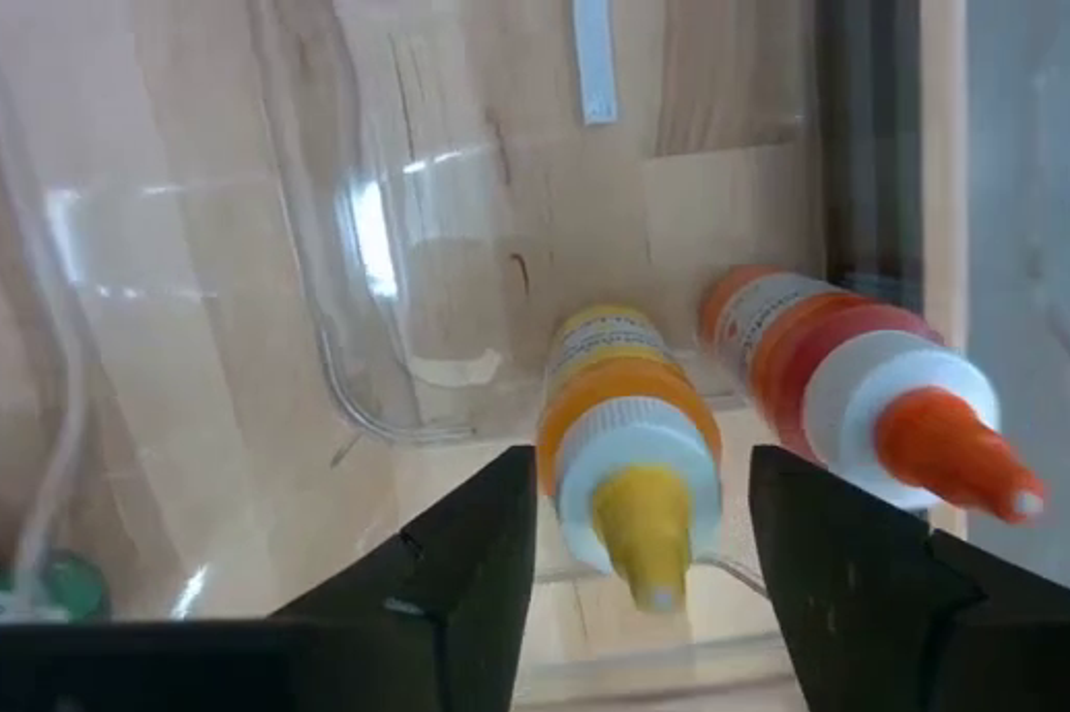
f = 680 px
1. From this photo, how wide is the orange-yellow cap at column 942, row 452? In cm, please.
It's about 1.2 cm across.
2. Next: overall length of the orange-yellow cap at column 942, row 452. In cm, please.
It comes to about 2.4 cm.
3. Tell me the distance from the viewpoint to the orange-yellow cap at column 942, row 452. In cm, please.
It's 9.7 cm away.
